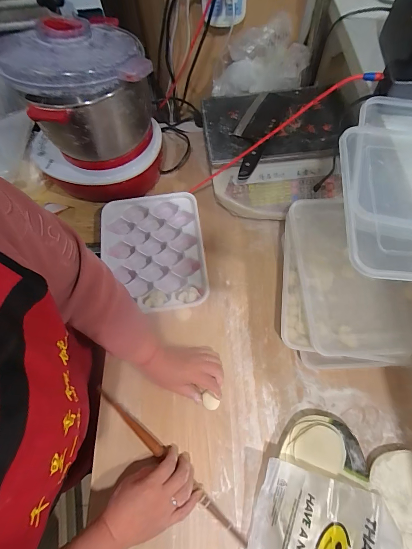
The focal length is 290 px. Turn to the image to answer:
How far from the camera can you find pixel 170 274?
62.9cm

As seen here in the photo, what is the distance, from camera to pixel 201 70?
784 mm

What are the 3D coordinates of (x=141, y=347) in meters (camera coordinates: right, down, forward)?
(-0.107, 0.122, 0.481)

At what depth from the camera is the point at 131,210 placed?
68.6 centimetres

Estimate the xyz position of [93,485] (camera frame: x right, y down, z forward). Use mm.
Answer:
(-187, 351, 472)

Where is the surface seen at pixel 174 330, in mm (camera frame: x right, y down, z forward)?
(-64, 116, 591)

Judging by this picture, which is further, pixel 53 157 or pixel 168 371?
pixel 53 157

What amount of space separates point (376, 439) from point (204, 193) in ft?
2.000

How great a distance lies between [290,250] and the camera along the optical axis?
0.570m

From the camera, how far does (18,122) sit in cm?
81.9

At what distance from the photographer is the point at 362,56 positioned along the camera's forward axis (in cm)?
62.2

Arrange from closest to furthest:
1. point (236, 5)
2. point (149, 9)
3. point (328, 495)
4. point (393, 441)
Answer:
point (328, 495), point (393, 441), point (236, 5), point (149, 9)

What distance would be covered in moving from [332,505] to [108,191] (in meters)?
0.714

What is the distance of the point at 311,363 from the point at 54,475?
16.04 inches

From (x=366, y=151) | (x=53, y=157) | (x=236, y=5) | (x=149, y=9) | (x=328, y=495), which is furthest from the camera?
(x=149, y=9)

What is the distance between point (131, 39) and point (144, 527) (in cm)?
79.3

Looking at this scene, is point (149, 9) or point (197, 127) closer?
point (197, 127)

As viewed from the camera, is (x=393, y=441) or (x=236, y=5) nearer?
(x=393, y=441)

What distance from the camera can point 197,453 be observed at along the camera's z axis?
0.491 meters

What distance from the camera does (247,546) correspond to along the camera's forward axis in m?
0.426

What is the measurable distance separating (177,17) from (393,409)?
36.33 inches

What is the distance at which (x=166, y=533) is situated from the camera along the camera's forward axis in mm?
447

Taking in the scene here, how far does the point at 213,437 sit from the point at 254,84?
2.586 feet
